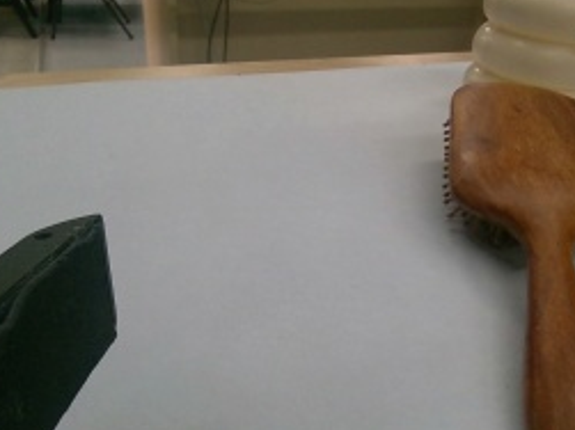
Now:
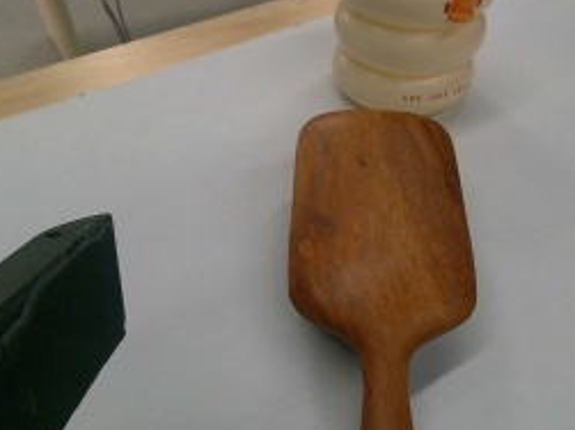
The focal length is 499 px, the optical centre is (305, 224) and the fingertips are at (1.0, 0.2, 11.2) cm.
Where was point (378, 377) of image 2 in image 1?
[546, 248]
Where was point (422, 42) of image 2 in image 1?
[557, 56]
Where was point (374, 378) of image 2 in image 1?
[541, 249]
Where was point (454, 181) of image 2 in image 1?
out of view
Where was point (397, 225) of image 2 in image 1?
[555, 150]
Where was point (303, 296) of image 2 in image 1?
[468, 188]
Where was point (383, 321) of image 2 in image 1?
[548, 209]
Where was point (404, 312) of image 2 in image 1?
[568, 206]
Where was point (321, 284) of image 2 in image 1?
[487, 178]
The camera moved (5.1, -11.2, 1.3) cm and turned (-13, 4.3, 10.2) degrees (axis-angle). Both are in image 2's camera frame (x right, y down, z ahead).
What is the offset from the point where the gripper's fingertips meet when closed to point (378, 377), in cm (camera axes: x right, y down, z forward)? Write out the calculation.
Match in image 1: (546, 248)
Lens distortion: small
Without the rotation = (546, 248) rotated by (13, -4.3, -10.2) degrees = (497, 96)
Disparity in y = 96 - 377 = -281 px
Pixels from centre = 96 - 224 = -128 px
Depth = (focal length × move down - pixels from centre × move ahead) / disparity = (499 × (-11.2) - (-128) × 1.3) / (-281) = (-5588.8 - (-166.4)) / (-281) = -5422.4 / (-281) = 19.3 cm
Right of the camera = (x - centre x) × depth / focal length = (378 - 305) × 19.3 / 499 = 2.8 cm
Down from the camera = (y - centre y) × depth / focal length = (377 - 224) × 19.3 / 499 = 5.9 cm
From the fingertips = (right, down, depth) - fingertips = (2.8, 5.9, 19.3) - (1.0, 0.2, 11.2) = (1.8, 5.7, 8.1) cm
Is that point where the fingertips would close? no
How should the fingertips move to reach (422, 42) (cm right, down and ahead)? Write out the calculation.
Match in image 1: (557, 56)
Lens distortion: small
Without the rotation = (557, 56) rotated by (13, -4.3, -10.2) degrees = (492, -119)
Disparity in y = -119 - 42 = -161 px
Pixels from centre = -119 - 224 = -343 px
Depth = (focal length × move down - pixels from centre × move ahead) / disparity = (499 × (-11.2) - (-343) × 1.3) / (-161) = (-5588.8 - (-445.9)) / (-161) = -5142.9 / (-161) = 31.9 cm
Right of the camera = (x - centre x) × depth / focal length = (422 - 305) × 31.9 / 499 = 7.5 cm
Down from the camera = (y - centre y) × depth / focal length = (42 - 224) × 31.9 / 499 = -11.6 cm
From the fingertips = (right, down, depth) - fingertips = (7.5, -11.6, 31.9) - (1.0, 0.2, 11.2) = (6.5, -11.8, 20.7) cm
Is that point where the fingertips would close? no
